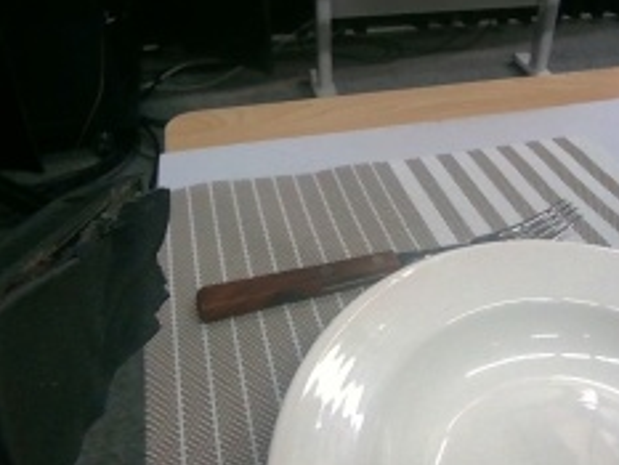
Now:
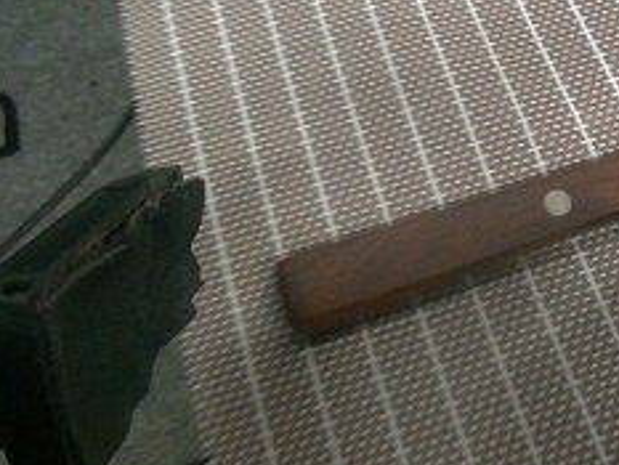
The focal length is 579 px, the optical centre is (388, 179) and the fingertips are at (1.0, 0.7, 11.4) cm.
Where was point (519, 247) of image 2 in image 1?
[307, 286]
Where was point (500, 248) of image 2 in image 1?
[297, 283]
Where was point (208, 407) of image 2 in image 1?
[151, 345]
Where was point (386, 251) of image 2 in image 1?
[247, 282]
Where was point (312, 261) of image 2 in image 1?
[212, 289]
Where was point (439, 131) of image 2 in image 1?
[283, 256]
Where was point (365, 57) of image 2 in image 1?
[255, 231]
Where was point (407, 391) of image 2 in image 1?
[247, 339]
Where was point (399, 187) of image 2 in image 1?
[260, 271]
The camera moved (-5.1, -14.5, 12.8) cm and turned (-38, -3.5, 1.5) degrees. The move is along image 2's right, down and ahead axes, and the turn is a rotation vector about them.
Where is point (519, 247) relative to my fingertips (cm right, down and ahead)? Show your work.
Match in image 1: (307, 286)
Lens distortion: small
Corrected for the turn = (307, 286) rotated by (38, 3.5, -1.5) degrees = (335, -120)
Parallax in y = -120 - 247 = -367 px
Pixels from centre = -120 - 179 = -299 px
Depth = (focal length × move down - pixels from centre × move ahead) / parallax = (579 × (-14.5) - (-299) × 12.8) / (-367) = (-8395.5 - (-3827.2)) / (-367) = -4568.3 / (-367) = 12.4 cm
Right of the camera = (x - centre x) × depth / focal length = (519 - 388) × 12.4 / 579 = 2.8 cm
Down from the camera = (y - centre y) × depth / focal length = (247 - 179) × 12.4 / 579 = 1.5 cm
Offset = (right, down, depth) - fingertips = (2.8, 1.5, 12.4) - (1.0, 0.7, 11.4) = (1.8, 0.8, 1.0) cm
Would the fingertips close on that exact spot? maybe
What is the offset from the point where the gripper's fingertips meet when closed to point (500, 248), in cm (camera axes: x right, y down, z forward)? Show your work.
Match in image 1: (297, 283)
Lens distortion: small
Corrected for the turn = (297, 283) rotated by (38, 3.5, -1.5) degrees = (324, -123)
Parallax in y = -123 - 248 = -371 px
Pixels from centre = -123 - 179 = -302 px
Depth = (focal length × move down - pixels from centre × move ahead) / parallax = (579 × (-14.5) - (-302) × 12.8) / (-371) = (-8395.5 - (-3865.6)) / (-371) = -4529.9 / (-371) = 12.2 cm
Right of the camera = (x - centre x) × depth / focal length = (500 - 388) × 12.2 / 579 = 2.4 cm
Down from the camera = (y - centre y) × depth / focal length = (248 - 179) × 12.2 / 579 = 1.5 cm
Offset = (right, down, depth) - fingertips = (2.4, 1.5, 12.2) - (1.0, 0.7, 11.4) = (1.4, 0.8, 0.8) cm
Would the fingertips close on that exact spot? maybe
